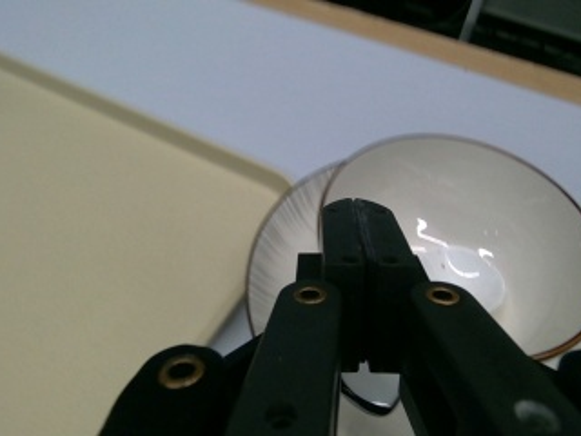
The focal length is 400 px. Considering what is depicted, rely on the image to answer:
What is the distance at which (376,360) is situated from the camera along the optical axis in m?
0.081

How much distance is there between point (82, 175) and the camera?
0.903 feet

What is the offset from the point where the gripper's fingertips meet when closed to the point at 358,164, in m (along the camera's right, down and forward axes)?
(0.014, -0.031, 0.068)

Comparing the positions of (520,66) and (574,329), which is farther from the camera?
(520,66)

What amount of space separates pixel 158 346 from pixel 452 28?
168.8 centimetres

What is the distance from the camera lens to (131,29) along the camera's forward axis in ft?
1.326

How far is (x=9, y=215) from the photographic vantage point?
254 mm

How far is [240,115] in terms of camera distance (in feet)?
1.055

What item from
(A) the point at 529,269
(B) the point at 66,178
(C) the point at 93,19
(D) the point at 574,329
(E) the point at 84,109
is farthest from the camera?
(C) the point at 93,19

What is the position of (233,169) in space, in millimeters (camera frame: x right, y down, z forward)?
(-39, -33, 275)

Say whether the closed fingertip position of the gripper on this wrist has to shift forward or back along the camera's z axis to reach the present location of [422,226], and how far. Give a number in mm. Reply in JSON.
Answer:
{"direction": "forward", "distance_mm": 83}

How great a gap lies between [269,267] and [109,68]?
0.270 metres

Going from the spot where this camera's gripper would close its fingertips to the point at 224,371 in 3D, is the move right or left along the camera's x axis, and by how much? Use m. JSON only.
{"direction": "left", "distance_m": 0.027}

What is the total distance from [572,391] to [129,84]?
0.368 metres

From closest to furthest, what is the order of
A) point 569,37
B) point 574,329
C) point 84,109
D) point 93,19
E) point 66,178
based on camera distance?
point 574,329, point 66,178, point 84,109, point 93,19, point 569,37

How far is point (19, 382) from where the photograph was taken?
0.192 m

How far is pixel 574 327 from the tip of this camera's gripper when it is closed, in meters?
0.092

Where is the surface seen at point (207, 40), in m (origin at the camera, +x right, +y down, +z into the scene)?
(-0.081, -0.174, 0.394)

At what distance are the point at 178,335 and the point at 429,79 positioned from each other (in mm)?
307

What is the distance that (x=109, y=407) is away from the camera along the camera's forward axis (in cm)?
18.4

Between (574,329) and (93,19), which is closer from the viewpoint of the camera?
(574,329)

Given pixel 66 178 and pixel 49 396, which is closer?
pixel 49 396

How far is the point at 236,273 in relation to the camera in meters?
0.226

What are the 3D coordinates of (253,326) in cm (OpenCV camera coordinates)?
(-1.6, 4.7, 17.4)

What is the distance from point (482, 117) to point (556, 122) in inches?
2.56

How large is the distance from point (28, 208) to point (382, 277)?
25.7 centimetres

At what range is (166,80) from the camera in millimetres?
350
